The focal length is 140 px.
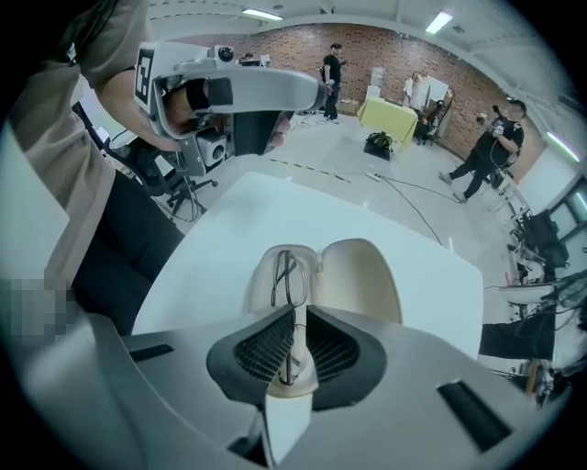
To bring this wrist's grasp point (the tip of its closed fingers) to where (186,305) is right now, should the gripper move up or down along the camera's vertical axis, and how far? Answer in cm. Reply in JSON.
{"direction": "down", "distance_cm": 5.1}

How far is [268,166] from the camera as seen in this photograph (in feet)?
5.355

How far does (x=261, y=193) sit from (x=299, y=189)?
0.078 meters

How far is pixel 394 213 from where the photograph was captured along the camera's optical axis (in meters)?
1.244

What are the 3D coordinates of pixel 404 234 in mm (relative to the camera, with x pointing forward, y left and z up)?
(226, -206, 8)

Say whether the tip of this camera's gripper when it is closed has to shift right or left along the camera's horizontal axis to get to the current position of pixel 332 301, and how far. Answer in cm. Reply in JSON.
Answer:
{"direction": "right", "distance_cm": 5.2}

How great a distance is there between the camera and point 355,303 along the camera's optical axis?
157mm

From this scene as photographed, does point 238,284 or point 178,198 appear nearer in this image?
point 238,284

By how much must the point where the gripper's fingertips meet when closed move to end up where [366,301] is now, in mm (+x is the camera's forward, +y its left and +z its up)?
(44, -91, -23)

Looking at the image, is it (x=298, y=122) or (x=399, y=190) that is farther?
(x=298, y=122)

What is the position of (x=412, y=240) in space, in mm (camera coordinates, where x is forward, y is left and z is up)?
(219, -218, -4)

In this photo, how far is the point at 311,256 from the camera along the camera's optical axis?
7.45 inches

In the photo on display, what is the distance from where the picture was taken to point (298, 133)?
6.900ft

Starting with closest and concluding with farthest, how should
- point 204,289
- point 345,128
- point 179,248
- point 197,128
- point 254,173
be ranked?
point 197,128 < point 204,289 < point 179,248 < point 254,173 < point 345,128

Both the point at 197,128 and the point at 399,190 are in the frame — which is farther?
the point at 399,190

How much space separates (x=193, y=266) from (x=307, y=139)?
246.8cm

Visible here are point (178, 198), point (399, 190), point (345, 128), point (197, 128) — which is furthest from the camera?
point (345, 128)

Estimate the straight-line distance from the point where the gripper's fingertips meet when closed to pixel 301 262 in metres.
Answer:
0.091

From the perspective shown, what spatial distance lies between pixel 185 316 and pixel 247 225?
7.11 inches

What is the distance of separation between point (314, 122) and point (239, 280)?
3342 mm

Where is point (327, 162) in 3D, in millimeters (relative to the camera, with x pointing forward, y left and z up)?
(1641, -401, 991)

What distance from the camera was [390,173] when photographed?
1531 mm

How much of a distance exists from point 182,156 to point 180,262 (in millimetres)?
176

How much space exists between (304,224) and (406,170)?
90.27 inches

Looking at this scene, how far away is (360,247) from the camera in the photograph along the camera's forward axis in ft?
0.509

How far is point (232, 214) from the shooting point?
0.815ft

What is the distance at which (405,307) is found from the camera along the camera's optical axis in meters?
0.166
